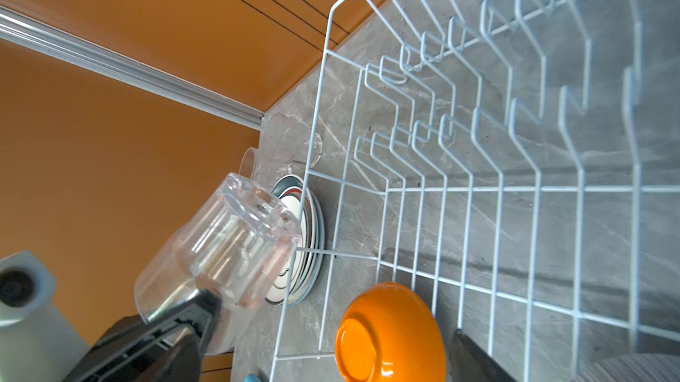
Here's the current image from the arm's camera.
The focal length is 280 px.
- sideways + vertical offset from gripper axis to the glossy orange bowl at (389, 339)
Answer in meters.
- Right: 0.06 m, down: 0.13 m.
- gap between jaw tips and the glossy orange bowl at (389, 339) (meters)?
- 0.17 m.
